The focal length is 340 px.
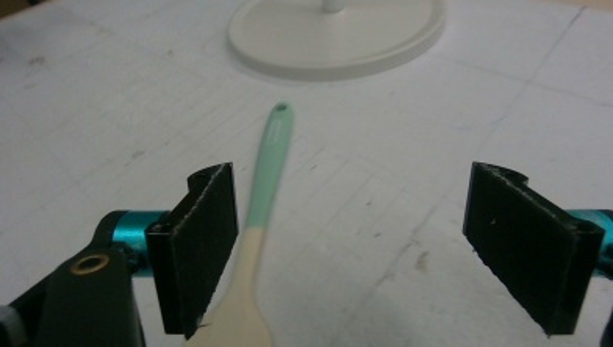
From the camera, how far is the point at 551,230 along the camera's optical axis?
68 mm

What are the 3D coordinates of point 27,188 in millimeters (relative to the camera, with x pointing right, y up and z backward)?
(-186, -10, -230)

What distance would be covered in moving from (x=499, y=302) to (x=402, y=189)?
0.071m

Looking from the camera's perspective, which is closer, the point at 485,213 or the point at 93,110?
the point at 485,213

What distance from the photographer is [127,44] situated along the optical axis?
363 millimetres

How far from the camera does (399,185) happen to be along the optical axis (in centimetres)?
19.0

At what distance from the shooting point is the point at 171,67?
314mm

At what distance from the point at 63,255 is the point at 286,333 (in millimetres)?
136

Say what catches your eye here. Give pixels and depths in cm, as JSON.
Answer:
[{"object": "spatula", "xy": [254, 236], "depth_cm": 17.6}]

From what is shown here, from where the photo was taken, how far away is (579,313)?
6.7 cm

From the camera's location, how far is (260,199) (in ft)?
0.629

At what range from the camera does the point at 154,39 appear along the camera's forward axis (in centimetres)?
36.1

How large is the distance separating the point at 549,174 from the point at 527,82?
3.45 inches

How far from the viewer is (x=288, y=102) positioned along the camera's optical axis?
0.835 ft

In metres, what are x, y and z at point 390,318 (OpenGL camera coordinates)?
(0.036, -0.062, -0.144)

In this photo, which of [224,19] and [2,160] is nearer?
[2,160]

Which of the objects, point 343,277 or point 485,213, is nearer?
point 485,213
